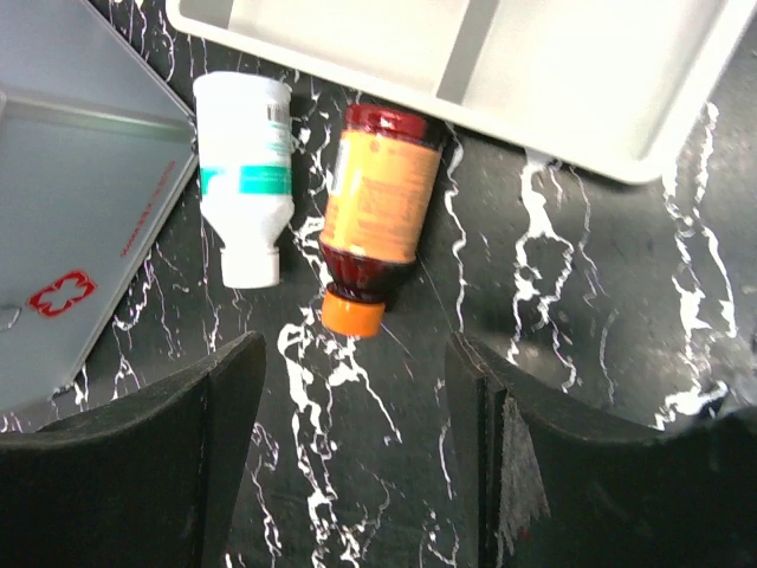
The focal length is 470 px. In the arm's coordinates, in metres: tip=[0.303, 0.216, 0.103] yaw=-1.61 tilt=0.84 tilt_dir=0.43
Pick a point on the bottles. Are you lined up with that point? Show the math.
Bottles: at (381, 195)
Going straight down, the gripper lands at: (439, 297)
Error right in the image ≈ -0.012 m
Error up in the image ≈ 0.048 m
Image right, in the arm's axes = (cos(yaw), sin(yaw)) = (cos(-1.61), sin(-1.61)) = (-0.039, -0.999)
Image up, in the arm's axes = (-sin(yaw), cos(yaw)) = (0.999, -0.039)
Move = error right * image right + error up * image up = -0.012 * (-0.039, -0.999) + 0.048 * (0.999, -0.039) = (0.048, 0.010) m
New position = tip + move = (0.303, 0.216) + (0.048, 0.010) = (0.351, 0.226) m
Length of the move = sqrt(0.048^2 + 0.010^2) = 0.049 m
Lined up (within 0.02 m)? 0.049 >= 0.02, so no
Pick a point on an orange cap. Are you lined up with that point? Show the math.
Orange cap: at (353, 316)
Going straight down, the gripper lands at: (439, 297)
Error right in the image ≈ -0.030 m
Error up in the image ≈ -0.005 m
Image right, in the arm's axes = (cos(yaw), sin(yaw)) = (cos(-1.61), sin(-1.61)) = (-0.039, -0.999)
Image up, in the arm's axes = (-sin(yaw), cos(yaw)) = (0.999, -0.039)
Move = error right * image right + error up * image up = -0.030 * (-0.039, -0.999) + (-0.005) * (0.999, -0.039) = (-0.004, 0.030) m
New position = tip + move = (0.303, 0.216) + (-0.004, 0.030) = (0.299, 0.246) m
Length of the move = sqrt((-0.004)^2 + 0.030^2) = 0.030 m
Lined up (within 0.02 m)? 0.030 >= 0.02, so no
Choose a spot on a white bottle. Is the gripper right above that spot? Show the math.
White bottle: at (245, 160)
Going straight down, the gripper lands at: (439, 297)
Error right in the image ≈ -0.082 m
Error up in the image ≈ 0.065 m
Image right, in the arm's axes = (cos(yaw), sin(yaw)) = (cos(-1.61), sin(-1.61)) = (-0.039, -0.999)
Image up, in the arm's axes = (-sin(yaw), cos(yaw)) = (0.999, -0.039)
Move = error right * image right + error up * image up = -0.082 * (-0.039, -0.999) + 0.065 * (0.999, -0.039) = (0.068, 0.079) m
New position = tip + move = (0.303, 0.216) + (0.068, 0.079) = (0.371, 0.295) m
Length of the move = sqrt(0.068^2 + 0.079^2) = 0.104 m
Lined up (within 0.02 m)? 0.104 >= 0.02, so no
